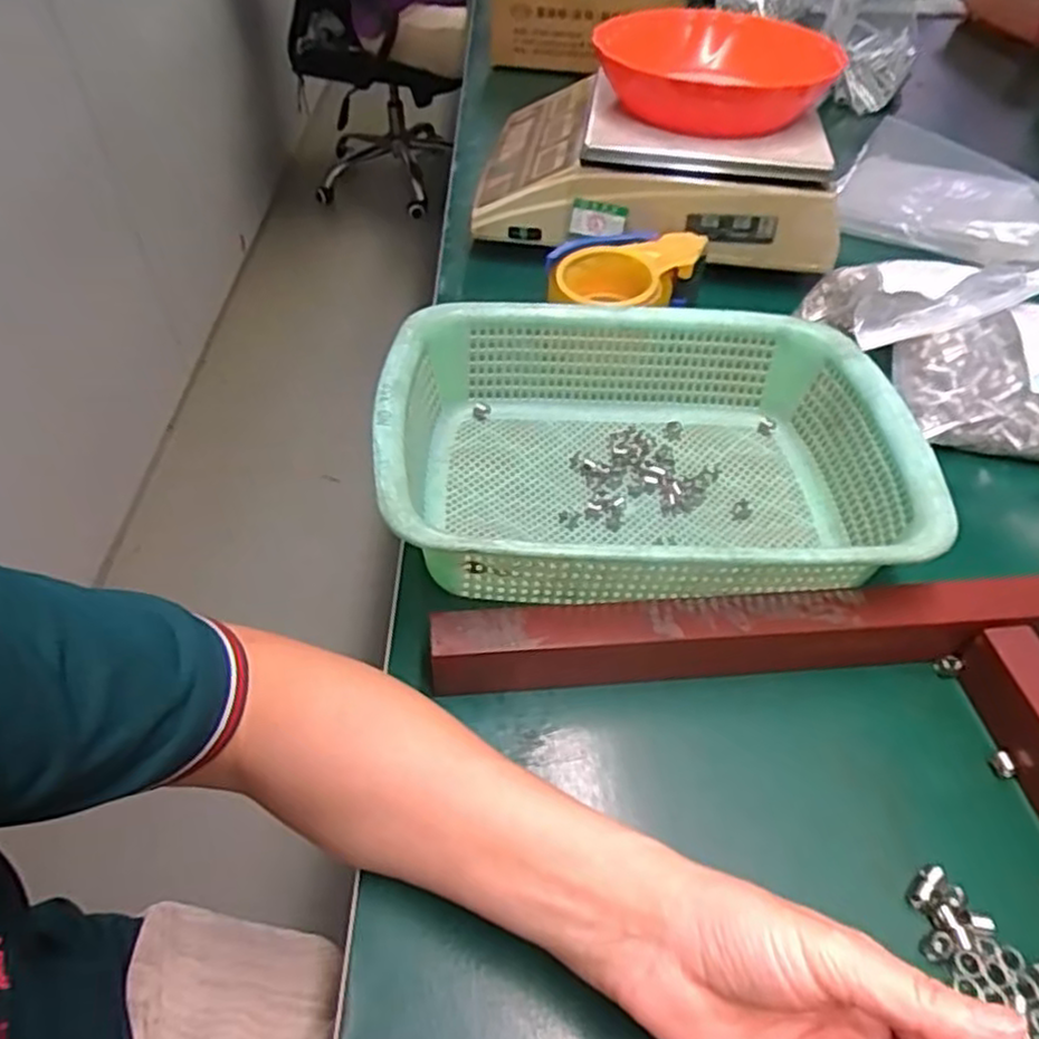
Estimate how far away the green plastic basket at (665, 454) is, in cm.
44.5
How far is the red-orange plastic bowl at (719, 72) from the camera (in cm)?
67.3
